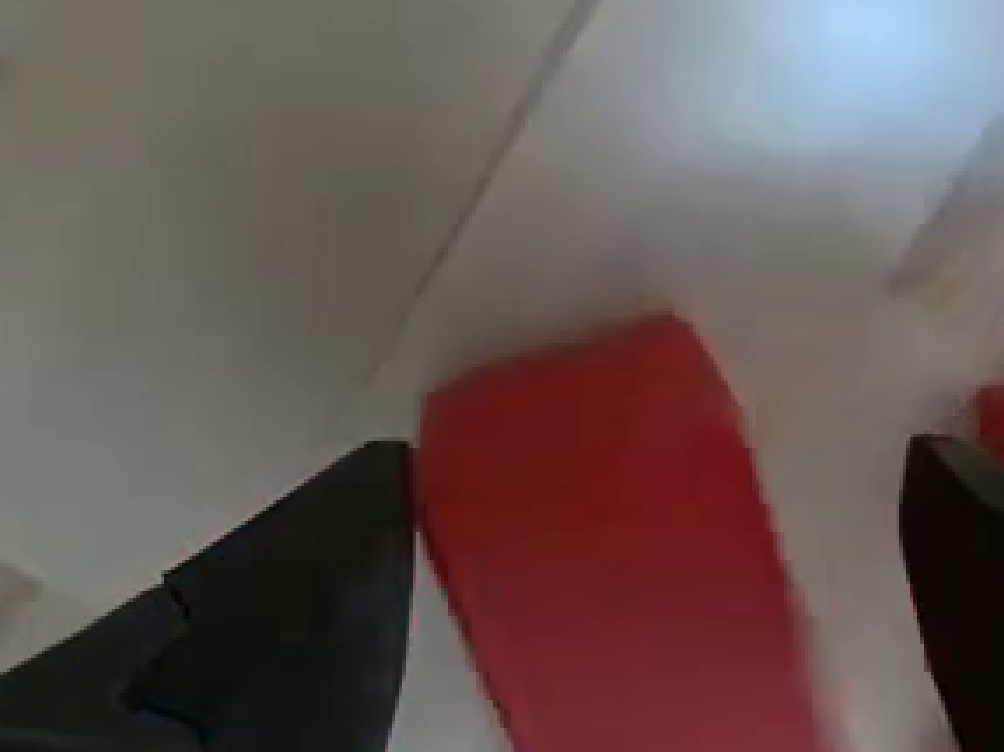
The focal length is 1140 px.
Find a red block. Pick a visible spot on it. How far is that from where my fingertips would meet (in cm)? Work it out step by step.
Where the fingertips would meet: at (656, 493), depth: about 10.9 cm
Red block: at (596, 526), depth: about 10.2 cm
Forward = object depth - fingertip depth = 10.2 - 10.9 = -0.7 cm
Right of the fingertips: about -0.6 cm
Down from the fingertips: about 0.2 cm
Distance = sqrt(forward^2 + right^2 + down^2) = sqrt((-0.7)^2 + (-0.6)^2 + 0.2^2) = 0.9 cm
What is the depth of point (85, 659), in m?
0.066
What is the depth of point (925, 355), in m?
0.132
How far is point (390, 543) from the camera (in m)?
0.092
